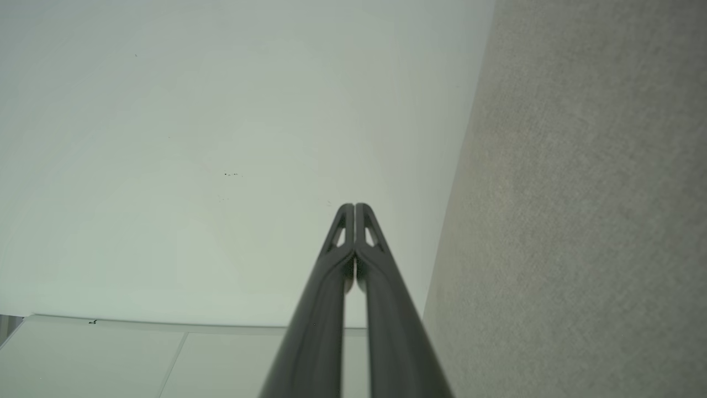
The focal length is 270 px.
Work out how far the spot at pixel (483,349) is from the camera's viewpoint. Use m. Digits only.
0.273
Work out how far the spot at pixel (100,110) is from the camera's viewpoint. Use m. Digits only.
0.436
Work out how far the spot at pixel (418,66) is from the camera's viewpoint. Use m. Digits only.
0.420
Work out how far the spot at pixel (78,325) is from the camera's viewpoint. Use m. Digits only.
0.687
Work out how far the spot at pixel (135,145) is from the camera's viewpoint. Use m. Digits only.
0.459
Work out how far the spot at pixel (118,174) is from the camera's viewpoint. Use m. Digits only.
0.484
